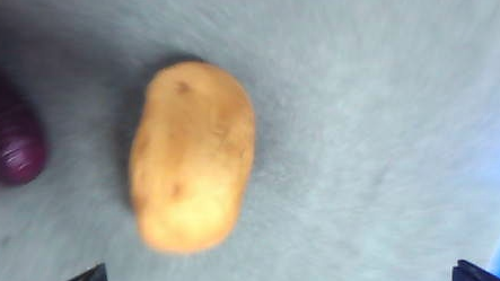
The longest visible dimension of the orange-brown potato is 9.3 centimetres.
